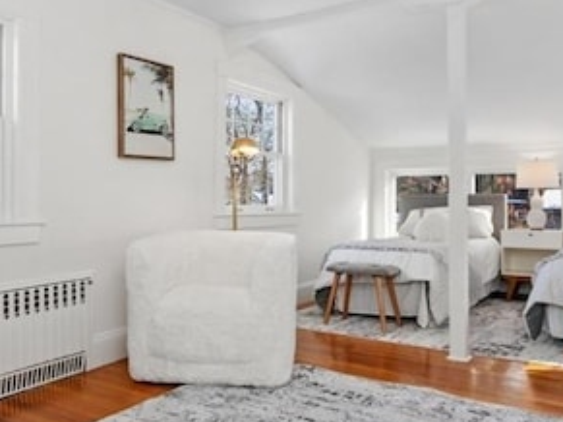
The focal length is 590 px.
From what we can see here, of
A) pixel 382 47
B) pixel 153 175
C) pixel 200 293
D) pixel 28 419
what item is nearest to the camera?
pixel 28 419

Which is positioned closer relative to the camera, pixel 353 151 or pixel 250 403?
pixel 250 403

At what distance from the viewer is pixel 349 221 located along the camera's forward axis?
6.73m

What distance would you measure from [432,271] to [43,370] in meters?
2.94

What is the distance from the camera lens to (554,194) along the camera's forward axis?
6.29 meters

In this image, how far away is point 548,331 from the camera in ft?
14.6

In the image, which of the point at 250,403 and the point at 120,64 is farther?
the point at 120,64

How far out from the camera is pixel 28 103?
3.17 meters

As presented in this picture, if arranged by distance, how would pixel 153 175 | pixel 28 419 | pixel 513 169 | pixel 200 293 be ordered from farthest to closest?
pixel 513 169, pixel 153 175, pixel 200 293, pixel 28 419

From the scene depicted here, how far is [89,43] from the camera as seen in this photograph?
3.54 m

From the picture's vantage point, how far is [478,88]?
5366 millimetres

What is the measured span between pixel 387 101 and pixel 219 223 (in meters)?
2.31

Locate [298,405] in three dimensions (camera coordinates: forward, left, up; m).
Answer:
(2.98, -0.08, -0.95)

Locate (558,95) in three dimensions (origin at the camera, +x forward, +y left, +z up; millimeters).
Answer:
(5344, -2423, 1027)

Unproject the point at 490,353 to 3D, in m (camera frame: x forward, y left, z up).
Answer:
(4.08, -1.37, -0.93)

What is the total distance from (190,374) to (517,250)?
4.00m

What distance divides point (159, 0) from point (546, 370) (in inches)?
135

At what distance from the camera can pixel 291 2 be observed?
4.14 meters

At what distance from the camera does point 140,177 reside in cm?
394

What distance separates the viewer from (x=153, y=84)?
13.1ft

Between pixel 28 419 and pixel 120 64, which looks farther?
pixel 120 64

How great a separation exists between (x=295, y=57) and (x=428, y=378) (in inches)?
118

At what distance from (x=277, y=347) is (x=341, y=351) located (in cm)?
93
